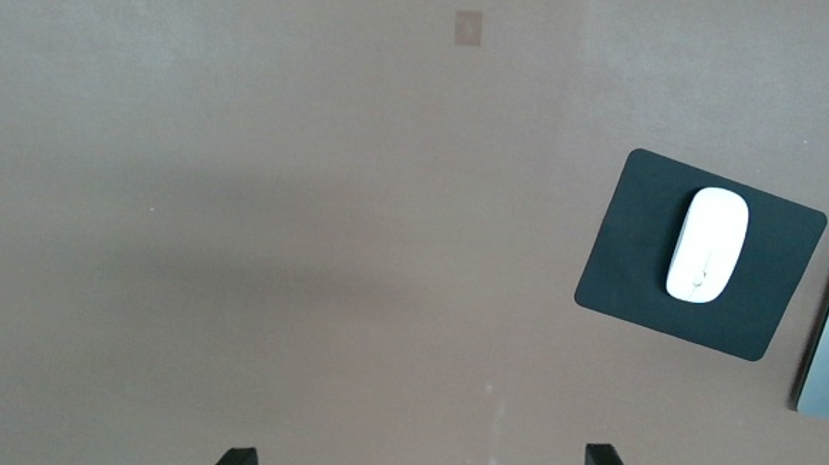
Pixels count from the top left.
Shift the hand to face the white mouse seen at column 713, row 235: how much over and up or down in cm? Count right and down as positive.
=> (24.7, -4.3)
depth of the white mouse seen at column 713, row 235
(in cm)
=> 51.4
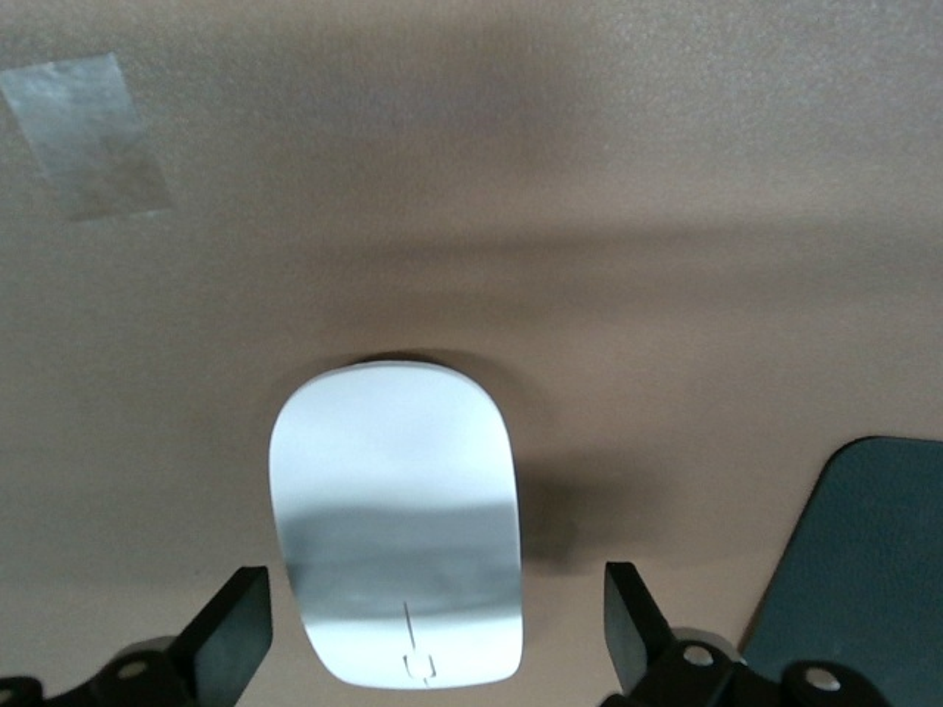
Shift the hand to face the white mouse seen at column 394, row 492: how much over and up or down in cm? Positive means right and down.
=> (-0.9, -3.3)
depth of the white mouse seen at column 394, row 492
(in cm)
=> 13.5
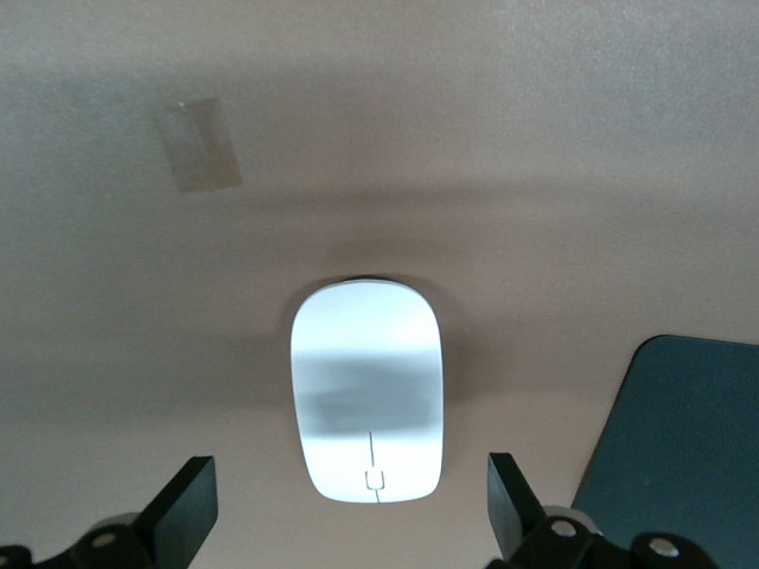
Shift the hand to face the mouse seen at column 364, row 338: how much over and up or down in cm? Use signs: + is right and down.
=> (0.3, -4.2)
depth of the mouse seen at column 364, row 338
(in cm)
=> 17.7
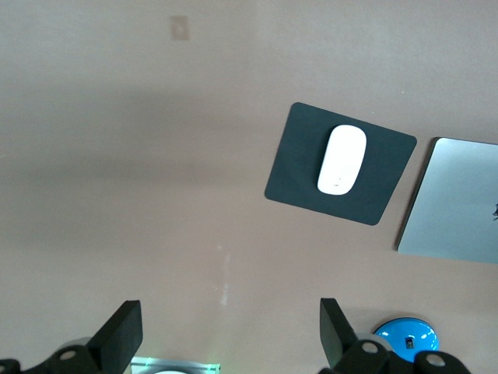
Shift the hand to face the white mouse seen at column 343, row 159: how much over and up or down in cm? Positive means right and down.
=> (15.0, -8.3)
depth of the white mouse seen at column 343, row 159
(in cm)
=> 46.0
